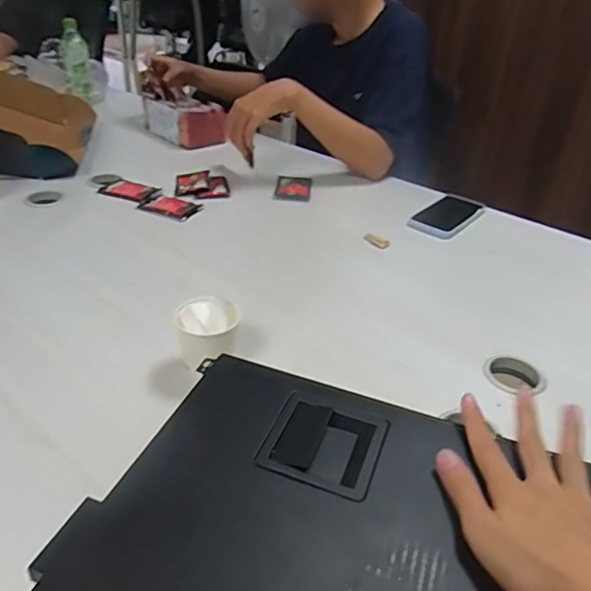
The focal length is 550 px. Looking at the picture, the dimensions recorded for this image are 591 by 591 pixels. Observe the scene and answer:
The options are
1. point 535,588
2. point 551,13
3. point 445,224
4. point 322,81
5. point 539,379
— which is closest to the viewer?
point 535,588

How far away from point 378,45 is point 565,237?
57.8 centimetres

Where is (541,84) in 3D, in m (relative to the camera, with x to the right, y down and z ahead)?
(0.748, -0.641, 1.655)

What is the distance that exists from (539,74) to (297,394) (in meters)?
1.593

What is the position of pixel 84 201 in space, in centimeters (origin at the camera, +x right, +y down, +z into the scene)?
(-36.6, -16.2, 94.5)

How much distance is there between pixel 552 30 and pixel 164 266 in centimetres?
137.7

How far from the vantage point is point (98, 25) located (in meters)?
2.320

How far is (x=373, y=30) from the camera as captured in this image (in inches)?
46.55

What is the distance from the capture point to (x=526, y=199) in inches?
69.68

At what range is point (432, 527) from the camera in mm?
359

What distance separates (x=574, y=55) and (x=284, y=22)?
1.086m

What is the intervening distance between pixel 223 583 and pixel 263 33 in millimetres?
2243

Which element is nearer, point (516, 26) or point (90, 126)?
point (90, 126)

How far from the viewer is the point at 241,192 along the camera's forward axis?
1014mm

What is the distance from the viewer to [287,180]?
106.8cm

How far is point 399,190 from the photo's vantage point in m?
1.043

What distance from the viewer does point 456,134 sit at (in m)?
1.835

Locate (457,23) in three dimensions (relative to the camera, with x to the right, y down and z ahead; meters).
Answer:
(0.509, -0.857, 1.716)

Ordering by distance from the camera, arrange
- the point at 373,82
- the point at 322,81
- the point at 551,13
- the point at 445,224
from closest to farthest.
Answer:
the point at 445,224
the point at 373,82
the point at 322,81
the point at 551,13

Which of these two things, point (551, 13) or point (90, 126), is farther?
point (551, 13)

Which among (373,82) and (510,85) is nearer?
(373,82)

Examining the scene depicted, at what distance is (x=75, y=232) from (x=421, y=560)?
2.652 ft

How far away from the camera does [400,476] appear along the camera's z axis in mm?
391
